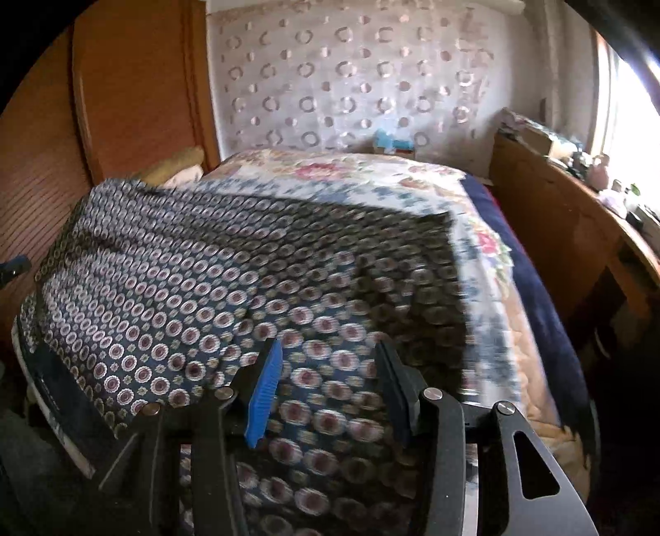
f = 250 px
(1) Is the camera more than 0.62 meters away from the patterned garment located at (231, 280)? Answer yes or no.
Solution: no
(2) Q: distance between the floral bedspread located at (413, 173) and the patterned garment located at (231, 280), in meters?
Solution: 1.33 meters
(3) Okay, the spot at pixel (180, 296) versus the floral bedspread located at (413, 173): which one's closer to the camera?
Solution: the spot at pixel (180, 296)
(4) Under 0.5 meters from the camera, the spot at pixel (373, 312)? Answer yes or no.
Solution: yes
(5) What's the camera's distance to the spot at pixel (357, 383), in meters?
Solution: 0.18 meters
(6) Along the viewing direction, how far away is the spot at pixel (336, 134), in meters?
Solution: 1.90 meters
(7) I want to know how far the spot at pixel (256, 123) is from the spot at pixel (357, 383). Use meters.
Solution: 2.37 meters
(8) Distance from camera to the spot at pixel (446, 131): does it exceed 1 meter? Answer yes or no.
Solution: yes
